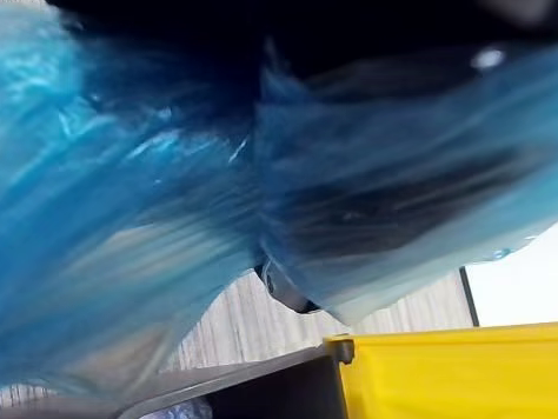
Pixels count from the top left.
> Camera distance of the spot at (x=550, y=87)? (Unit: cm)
It's about 7.0 centimetres away.
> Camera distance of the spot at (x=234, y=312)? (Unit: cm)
It's about 76.2 centimetres away.
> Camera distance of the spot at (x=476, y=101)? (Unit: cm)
It's about 7.2 centimetres away.
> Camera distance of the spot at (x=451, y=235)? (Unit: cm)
It's about 11.0 centimetres away.
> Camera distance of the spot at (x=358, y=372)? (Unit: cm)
It's about 38.1 centimetres away.
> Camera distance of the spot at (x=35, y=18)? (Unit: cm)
It's about 8.4 centimetres away.
